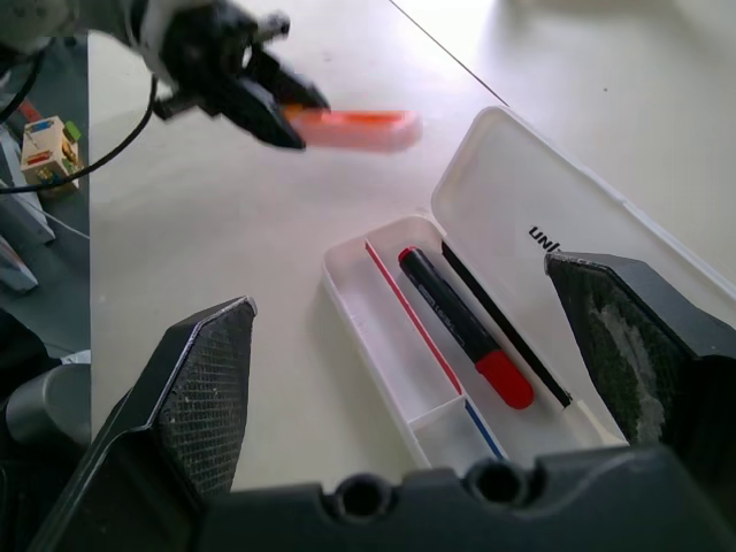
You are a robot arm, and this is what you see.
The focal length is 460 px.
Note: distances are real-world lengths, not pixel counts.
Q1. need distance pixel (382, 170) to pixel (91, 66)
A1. Roughly 363 mm.

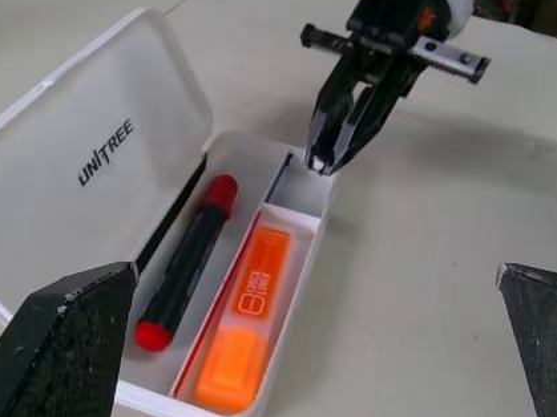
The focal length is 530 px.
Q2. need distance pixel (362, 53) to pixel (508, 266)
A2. Roughly 235 mm.

